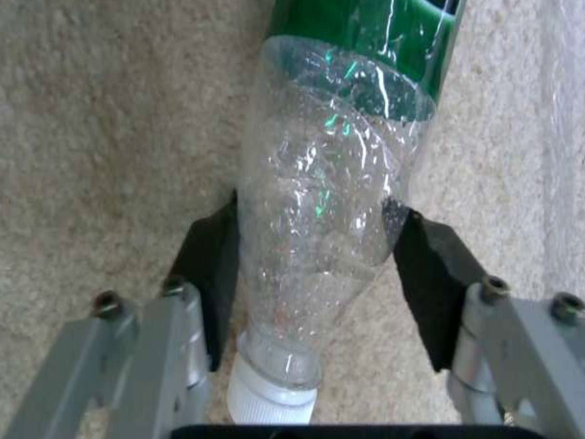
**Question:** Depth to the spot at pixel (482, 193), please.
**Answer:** Close to 17.0cm.

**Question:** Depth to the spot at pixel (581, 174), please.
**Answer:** Close to 21.1cm.

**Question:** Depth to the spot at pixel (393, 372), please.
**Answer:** Close to 16.0cm.

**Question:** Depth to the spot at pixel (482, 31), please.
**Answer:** Close to 15.6cm.

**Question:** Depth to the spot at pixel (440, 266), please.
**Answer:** Close to 9.5cm.

